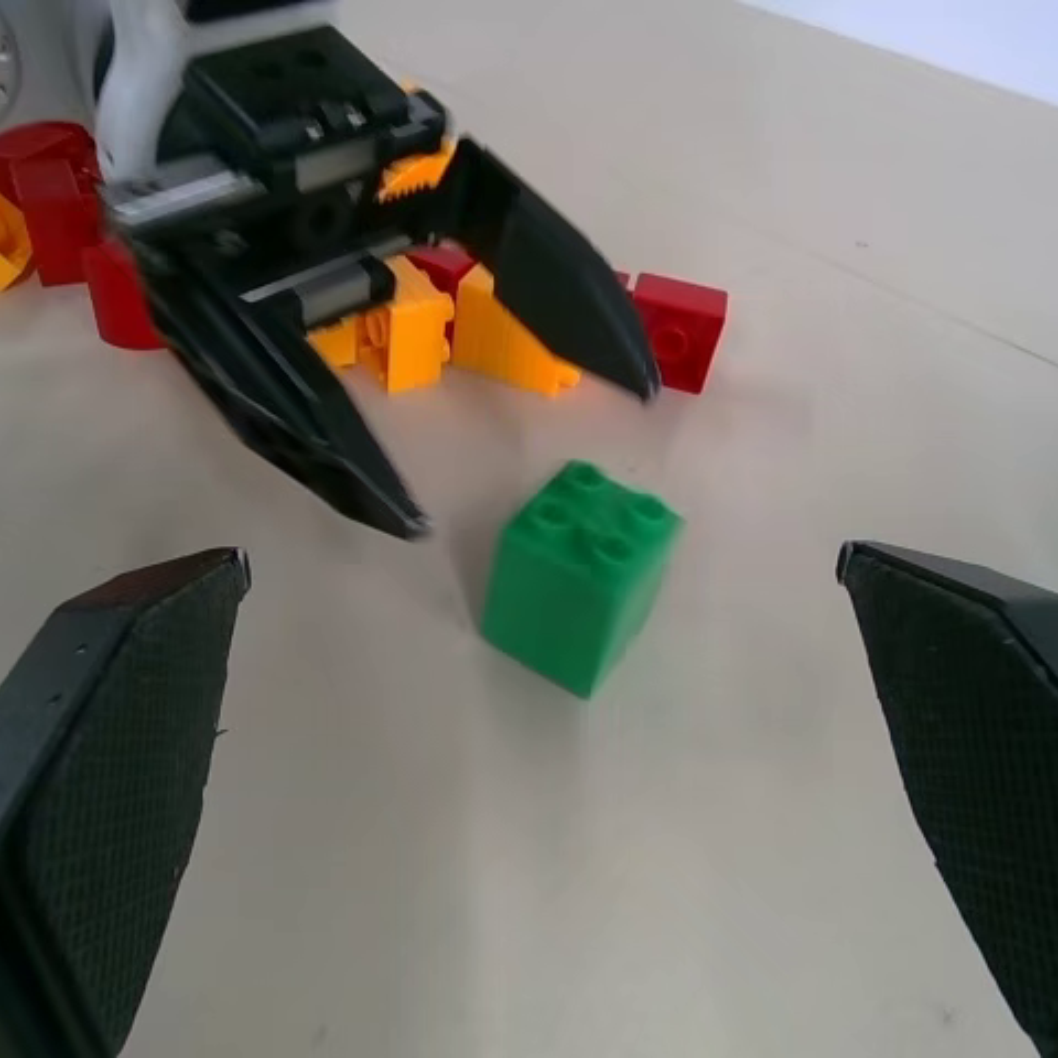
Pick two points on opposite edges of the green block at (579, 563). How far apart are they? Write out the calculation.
Physical size ~ 4.7 cm
Edges: (522, 662), (625, 485)
Size in the image = sqrt((625 - 522)**2 + (662 - 485)**2) = 205 px
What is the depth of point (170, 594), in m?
0.08
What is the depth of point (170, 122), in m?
0.18
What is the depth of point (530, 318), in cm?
21.4
